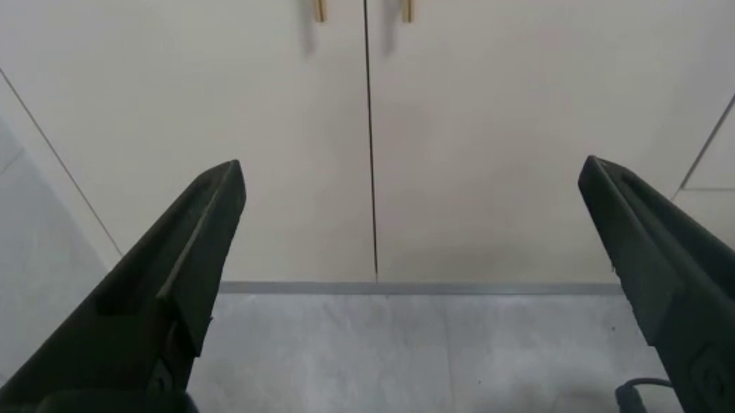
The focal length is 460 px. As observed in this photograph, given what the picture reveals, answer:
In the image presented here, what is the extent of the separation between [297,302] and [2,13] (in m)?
0.605

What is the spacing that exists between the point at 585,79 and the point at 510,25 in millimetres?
111

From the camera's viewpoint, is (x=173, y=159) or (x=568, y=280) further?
(x=568, y=280)

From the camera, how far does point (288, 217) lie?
0.658m

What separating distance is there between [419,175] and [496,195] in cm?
11.1

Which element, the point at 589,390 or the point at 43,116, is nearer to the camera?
the point at 43,116

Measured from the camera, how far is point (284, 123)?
0.543 m

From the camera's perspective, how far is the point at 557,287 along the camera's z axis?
81.4 centimetres

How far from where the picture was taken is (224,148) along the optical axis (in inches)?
22.67

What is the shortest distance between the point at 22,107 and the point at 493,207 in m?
0.596

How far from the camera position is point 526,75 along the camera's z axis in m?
0.482

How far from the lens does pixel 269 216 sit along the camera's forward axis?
0.658 m

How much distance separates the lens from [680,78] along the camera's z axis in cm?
47.7

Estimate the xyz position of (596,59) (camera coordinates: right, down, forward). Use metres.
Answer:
(0.243, -0.157, 0.465)

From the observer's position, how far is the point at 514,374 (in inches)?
29.82

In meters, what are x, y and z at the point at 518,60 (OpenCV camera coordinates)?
(0.160, -0.155, 0.470)

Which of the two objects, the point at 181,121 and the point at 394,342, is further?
the point at 394,342

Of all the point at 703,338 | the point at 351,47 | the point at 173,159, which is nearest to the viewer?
the point at 703,338

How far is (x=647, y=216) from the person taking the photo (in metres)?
0.114

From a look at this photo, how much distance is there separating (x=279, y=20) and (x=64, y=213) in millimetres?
436

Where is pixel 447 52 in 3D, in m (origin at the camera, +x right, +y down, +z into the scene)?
(0.084, -0.162, 0.468)

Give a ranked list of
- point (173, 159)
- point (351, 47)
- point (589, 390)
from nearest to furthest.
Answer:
point (351, 47) → point (173, 159) → point (589, 390)

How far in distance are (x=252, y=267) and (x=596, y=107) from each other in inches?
21.78
